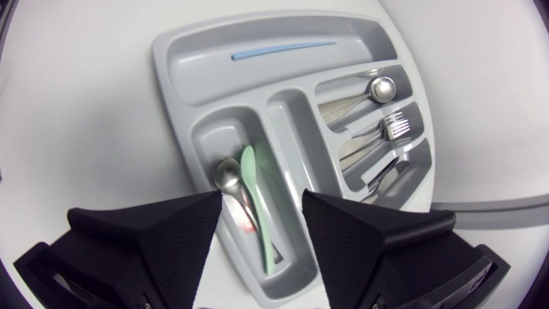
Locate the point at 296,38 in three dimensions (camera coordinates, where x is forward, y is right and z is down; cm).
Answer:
(23.5, 3.0, -15.3)

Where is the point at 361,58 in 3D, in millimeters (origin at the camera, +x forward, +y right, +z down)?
(300, 153, -165)

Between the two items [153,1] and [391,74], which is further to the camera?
[391,74]

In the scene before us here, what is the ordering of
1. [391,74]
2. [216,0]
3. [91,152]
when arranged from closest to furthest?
[91,152] < [216,0] < [391,74]

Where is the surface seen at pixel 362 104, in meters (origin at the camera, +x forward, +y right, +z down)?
(0.274, 0.131, -0.073)

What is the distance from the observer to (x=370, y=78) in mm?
286

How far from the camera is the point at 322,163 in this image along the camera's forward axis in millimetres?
195

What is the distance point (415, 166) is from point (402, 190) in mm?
79

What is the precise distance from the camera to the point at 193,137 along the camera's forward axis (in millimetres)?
151

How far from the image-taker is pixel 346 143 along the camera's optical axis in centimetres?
25.1

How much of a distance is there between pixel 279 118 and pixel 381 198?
0.20 metres

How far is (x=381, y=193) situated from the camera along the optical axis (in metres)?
0.27

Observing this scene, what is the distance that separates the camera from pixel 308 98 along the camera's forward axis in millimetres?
179

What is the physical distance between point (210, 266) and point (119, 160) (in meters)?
0.13

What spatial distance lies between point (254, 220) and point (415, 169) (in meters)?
0.30

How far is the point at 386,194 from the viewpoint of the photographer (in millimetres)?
275

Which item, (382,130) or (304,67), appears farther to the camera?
(382,130)

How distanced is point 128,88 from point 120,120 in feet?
0.11

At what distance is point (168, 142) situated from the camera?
16.5cm

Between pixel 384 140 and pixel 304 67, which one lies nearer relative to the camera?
pixel 304 67

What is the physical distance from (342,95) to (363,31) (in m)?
0.15

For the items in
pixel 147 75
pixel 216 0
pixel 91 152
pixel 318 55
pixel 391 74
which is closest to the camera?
pixel 91 152

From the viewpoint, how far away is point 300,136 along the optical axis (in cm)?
20.3
